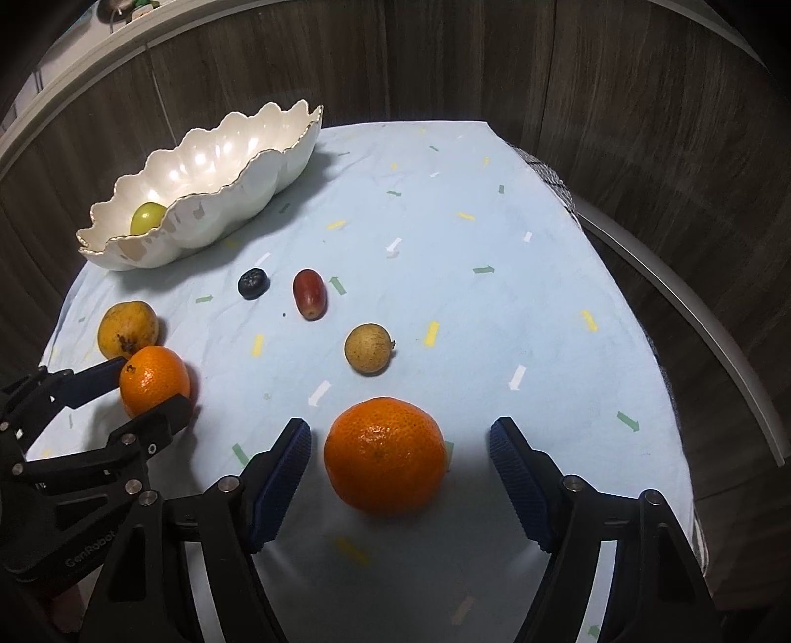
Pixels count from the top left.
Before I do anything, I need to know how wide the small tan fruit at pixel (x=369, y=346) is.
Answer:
I'd put it at 2.2 centimeters.
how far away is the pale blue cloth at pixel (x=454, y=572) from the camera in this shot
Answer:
The camera is 9.3 centimeters from the pale blue cloth at pixel (x=454, y=572).
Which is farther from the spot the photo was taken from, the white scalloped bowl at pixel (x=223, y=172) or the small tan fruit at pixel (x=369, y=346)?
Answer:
The white scalloped bowl.
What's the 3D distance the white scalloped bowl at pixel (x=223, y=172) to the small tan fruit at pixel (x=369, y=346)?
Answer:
About 33.6 centimeters apart.
